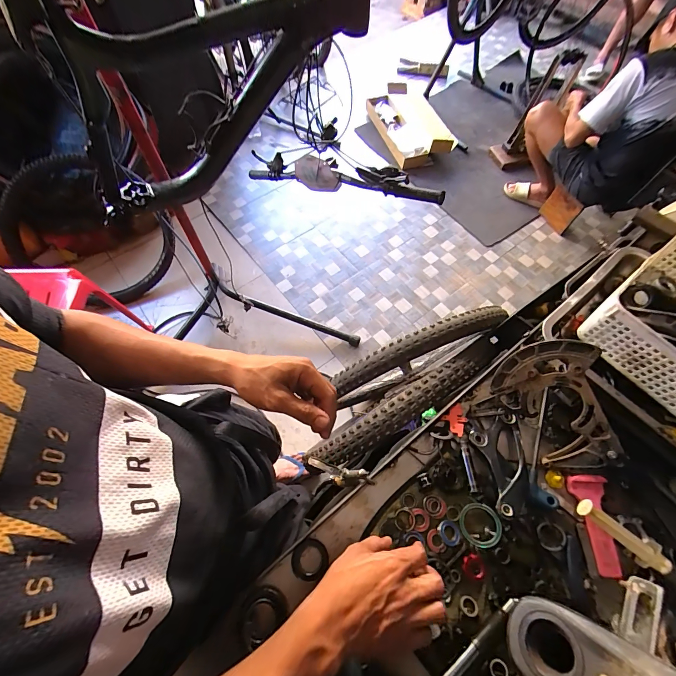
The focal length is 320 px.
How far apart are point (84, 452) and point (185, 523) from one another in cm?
11.0

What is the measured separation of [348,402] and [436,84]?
223.2 cm

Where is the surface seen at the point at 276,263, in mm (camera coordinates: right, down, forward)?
(-322, -389, 1689)

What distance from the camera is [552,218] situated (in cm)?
170.3

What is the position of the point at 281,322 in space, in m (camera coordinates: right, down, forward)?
(-0.263, -0.071, 1.505)

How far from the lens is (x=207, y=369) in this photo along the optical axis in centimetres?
36.5

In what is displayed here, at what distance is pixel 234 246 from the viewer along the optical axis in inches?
69.31

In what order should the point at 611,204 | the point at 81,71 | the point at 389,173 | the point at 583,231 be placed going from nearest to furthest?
the point at 81,71
the point at 389,173
the point at 611,204
the point at 583,231

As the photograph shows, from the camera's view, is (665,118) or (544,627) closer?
(544,627)

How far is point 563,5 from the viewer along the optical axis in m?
1.753

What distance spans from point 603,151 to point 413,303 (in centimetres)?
101.4

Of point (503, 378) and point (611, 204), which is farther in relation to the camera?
point (611, 204)

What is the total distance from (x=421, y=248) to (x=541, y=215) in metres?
0.673

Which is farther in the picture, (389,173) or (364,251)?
(364,251)

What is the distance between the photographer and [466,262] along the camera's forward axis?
170.4 cm

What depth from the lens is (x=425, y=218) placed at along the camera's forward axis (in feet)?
6.022

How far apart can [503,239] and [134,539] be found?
6.442ft

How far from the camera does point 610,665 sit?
16.6 cm

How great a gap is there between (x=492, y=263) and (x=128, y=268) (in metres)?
1.949

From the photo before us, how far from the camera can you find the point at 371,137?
2062 millimetres

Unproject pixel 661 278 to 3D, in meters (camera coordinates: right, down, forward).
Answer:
(0.527, -0.096, 0.525)

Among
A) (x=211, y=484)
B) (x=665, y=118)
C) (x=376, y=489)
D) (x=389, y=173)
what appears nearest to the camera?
(x=211, y=484)

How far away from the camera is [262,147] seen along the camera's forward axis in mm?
2015
